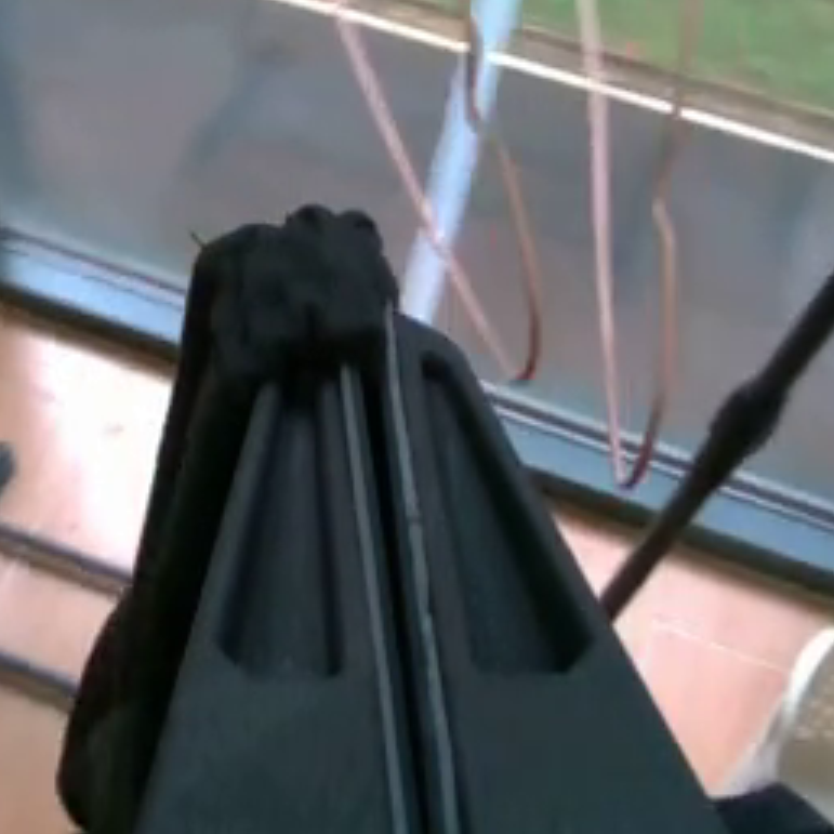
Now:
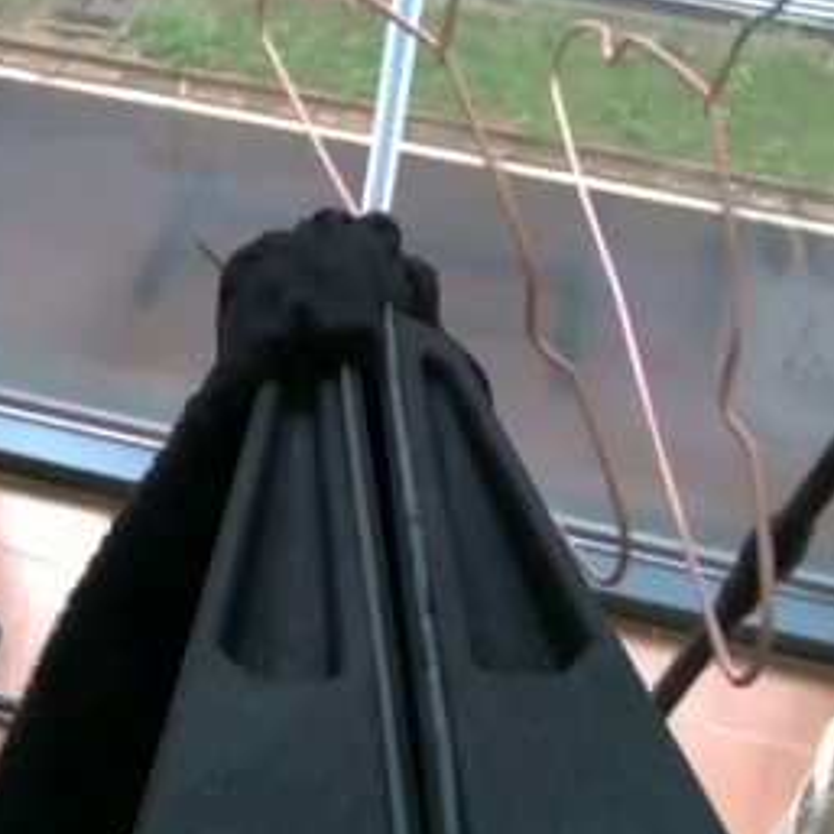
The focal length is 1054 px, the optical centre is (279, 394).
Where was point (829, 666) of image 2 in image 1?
out of view
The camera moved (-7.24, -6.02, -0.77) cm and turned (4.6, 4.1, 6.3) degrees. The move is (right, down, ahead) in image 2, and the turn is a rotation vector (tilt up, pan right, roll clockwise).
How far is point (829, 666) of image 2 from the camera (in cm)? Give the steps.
In image 1: out of view, so can't triangulate
Depth ~ 149.0 cm
